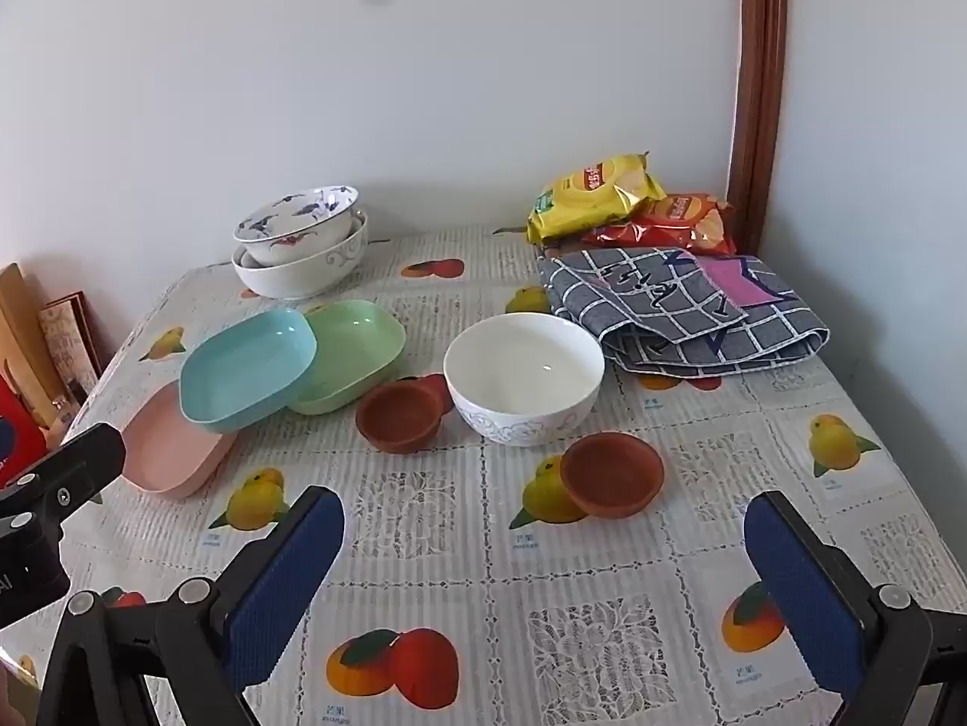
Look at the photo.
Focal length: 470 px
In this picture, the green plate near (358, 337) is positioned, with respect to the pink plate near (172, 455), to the right.
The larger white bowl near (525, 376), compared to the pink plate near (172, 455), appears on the right side in the image.
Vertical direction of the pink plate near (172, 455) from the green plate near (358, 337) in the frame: down
